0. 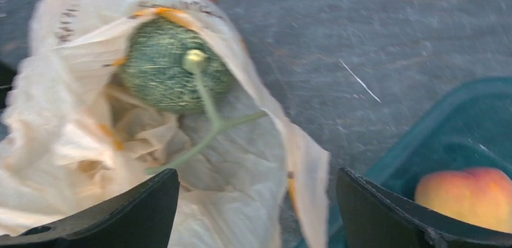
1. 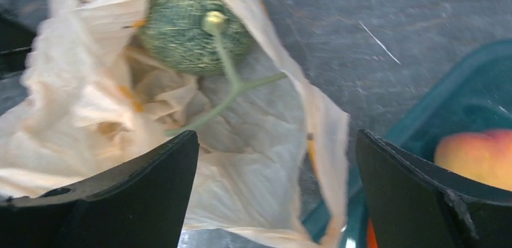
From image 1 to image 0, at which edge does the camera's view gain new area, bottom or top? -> top
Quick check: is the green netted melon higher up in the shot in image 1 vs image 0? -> yes
